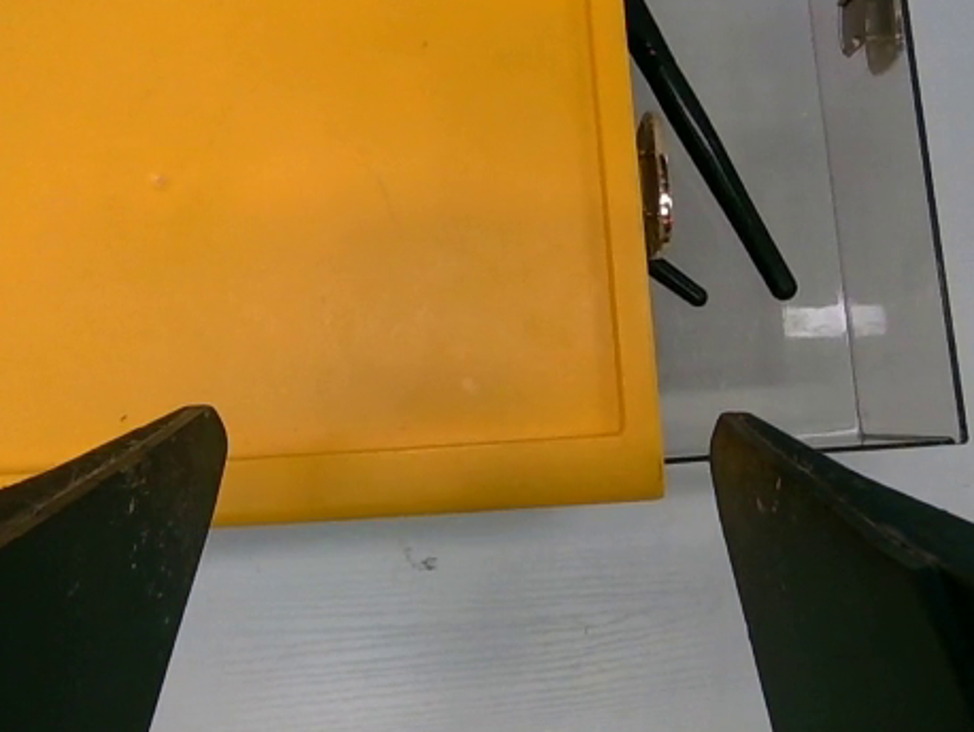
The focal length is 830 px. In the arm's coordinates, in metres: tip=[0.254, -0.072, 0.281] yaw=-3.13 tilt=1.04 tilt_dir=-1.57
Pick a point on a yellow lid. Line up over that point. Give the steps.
Yellow lid: pixel (254, 137)
Where the gripper would land: (473, 433)
Gap right in the picture ≈ -0.053 m
Gap up in the picture ≈ 0.070 m
Picture right, in the arm's axes = (cos(yaw), sin(yaw)) = (cos(-3.13), sin(-3.13)) = (-1.000, -0.012)
Picture up, in the arm's axes = (-sin(yaw), cos(yaw)) = (0.012, -1.000)
Move = gap right × picture right + gap up × picture up = -0.053 × (-1.000, -0.012) + 0.070 × (0.012, -1.000) = (0.054, -0.069) m
Target = tip + move = (0.254, -0.072) + (0.054, -0.069) = (0.308, -0.141) m
Distance to move = √(0.054² + (-0.069)²) = 0.088 m
Lined up to begin with (within 0.02 m)? 0.088 ≥ 0.02, so no
